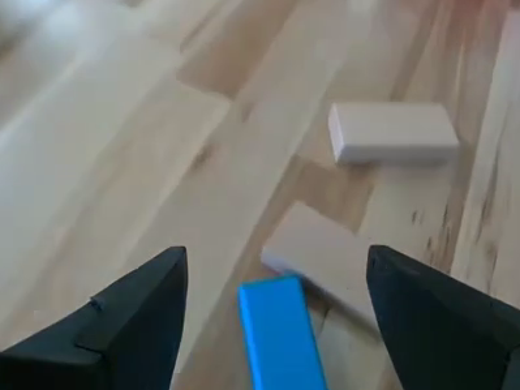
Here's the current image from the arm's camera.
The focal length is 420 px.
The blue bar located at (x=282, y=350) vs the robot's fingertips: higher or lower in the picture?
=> lower
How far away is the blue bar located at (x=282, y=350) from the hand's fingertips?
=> ~60 millimetres
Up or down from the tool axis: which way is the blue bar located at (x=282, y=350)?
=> down
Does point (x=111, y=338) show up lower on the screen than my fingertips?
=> yes
